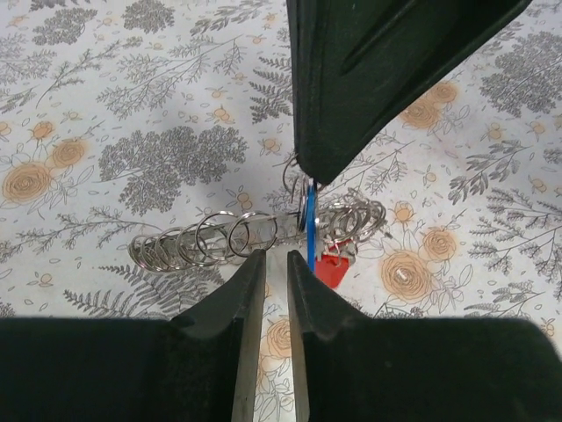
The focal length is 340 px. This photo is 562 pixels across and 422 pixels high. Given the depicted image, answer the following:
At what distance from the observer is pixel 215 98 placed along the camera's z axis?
1.107ft

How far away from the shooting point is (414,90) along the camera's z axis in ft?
0.345

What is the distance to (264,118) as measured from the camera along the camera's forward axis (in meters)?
0.330

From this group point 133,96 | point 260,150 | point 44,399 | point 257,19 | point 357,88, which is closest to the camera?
point 44,399

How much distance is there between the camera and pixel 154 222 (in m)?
0.279

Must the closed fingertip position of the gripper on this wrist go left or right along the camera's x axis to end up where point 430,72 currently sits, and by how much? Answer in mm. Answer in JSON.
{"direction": "right", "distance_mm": 49}

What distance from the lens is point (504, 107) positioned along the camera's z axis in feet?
1.139

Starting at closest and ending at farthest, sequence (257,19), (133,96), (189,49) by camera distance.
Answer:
(133,96), (189,49), (257,19)

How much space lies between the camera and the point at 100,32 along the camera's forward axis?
37.2cm

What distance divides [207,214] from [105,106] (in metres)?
0.157

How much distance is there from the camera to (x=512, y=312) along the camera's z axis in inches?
10.21

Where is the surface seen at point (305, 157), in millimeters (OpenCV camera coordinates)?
(7, -19, 111)

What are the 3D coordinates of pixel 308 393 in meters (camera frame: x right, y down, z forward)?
(0.005, 0.032, 0.062)

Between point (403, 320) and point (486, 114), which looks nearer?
point (403, 320)

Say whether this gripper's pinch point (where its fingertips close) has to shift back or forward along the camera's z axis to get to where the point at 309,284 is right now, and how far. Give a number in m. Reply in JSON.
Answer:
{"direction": "back", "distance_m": 0.044}

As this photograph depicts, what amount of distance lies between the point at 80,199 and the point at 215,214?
11.7cm

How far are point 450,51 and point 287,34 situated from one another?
32.3cm

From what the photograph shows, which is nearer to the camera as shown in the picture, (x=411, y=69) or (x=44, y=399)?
(x=44, y=399)

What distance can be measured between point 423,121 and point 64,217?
1.106ft

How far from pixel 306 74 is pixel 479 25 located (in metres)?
0.051

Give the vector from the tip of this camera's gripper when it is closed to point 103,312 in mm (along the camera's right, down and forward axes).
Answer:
(-128, 52, 99)

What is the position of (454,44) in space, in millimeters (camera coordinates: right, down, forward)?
(51, -50, 100)

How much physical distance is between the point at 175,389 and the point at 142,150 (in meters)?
0.303

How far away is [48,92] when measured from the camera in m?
0.333

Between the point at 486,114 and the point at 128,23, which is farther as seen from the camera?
the point at 128,23

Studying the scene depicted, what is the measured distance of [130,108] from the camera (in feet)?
1.078

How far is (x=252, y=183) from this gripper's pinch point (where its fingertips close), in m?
0.158
